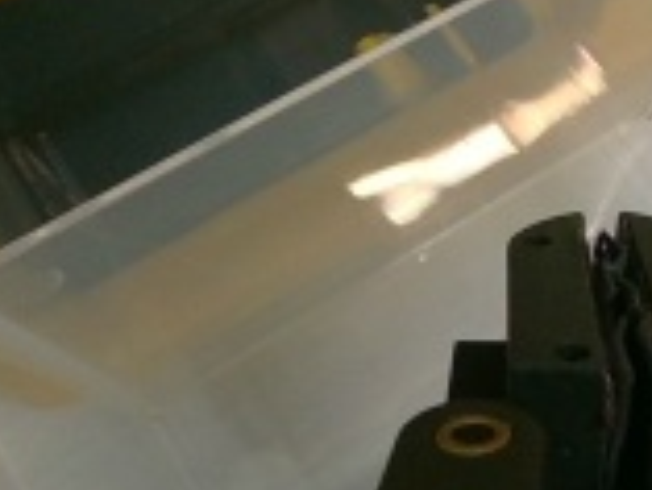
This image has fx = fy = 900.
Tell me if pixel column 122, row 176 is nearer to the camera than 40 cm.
yep
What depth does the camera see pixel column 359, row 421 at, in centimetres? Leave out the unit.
19
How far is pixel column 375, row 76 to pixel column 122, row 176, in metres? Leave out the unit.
0.10
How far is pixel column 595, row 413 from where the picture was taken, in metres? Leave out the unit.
0.08
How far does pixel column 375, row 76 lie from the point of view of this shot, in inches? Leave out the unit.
4
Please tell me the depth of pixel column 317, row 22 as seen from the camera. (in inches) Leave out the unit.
8
